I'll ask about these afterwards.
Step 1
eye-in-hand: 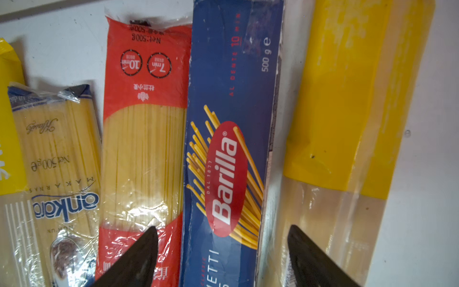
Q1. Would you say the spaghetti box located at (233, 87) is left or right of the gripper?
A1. Right.

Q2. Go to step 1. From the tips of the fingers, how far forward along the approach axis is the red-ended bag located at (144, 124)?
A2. Roughly 3 in.

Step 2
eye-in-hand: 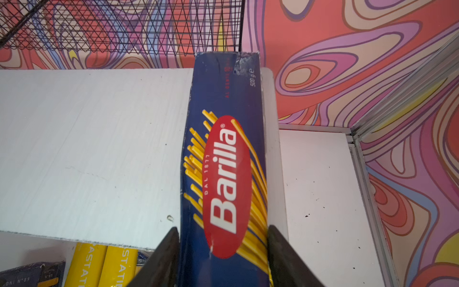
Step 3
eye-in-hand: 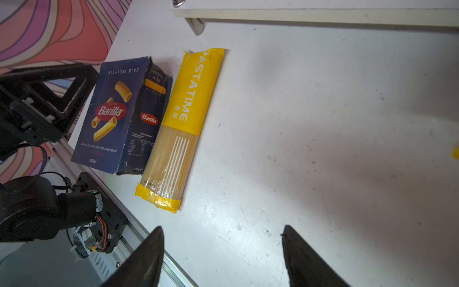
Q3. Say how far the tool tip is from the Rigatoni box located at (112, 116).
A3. Roughly 11 in.

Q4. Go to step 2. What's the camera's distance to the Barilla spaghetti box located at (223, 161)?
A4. Roughly 4 in.

